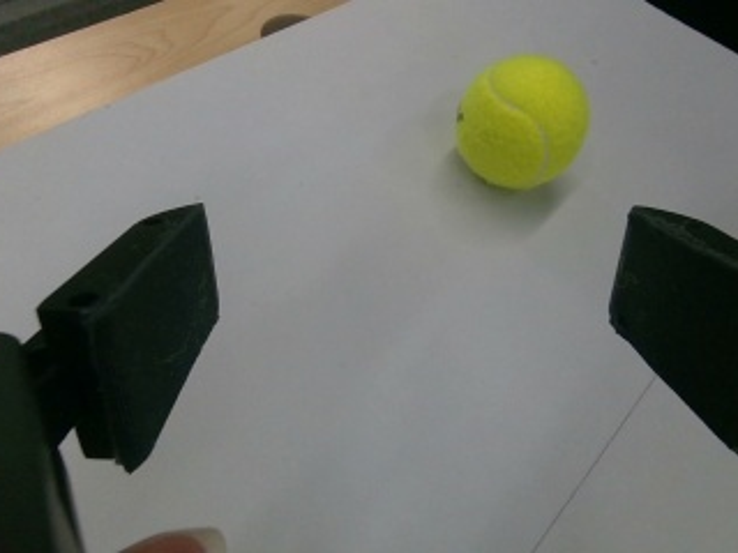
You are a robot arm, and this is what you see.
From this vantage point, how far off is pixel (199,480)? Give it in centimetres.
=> 18.2 cm
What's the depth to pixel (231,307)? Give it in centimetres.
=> 22.1 cm
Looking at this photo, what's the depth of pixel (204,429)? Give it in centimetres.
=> 19.2 cm
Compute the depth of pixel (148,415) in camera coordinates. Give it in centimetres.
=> 7.8 cm
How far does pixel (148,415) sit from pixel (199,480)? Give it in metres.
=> 0.119 m
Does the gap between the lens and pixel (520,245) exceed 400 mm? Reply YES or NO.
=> NO
